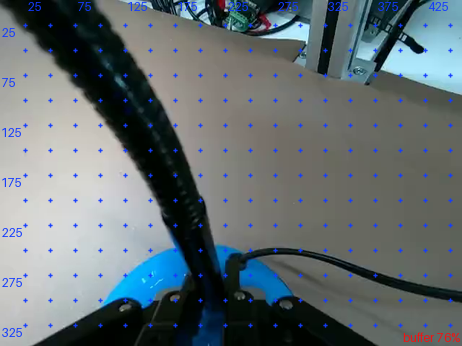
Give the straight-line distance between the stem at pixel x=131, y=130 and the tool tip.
12.1 centimetres
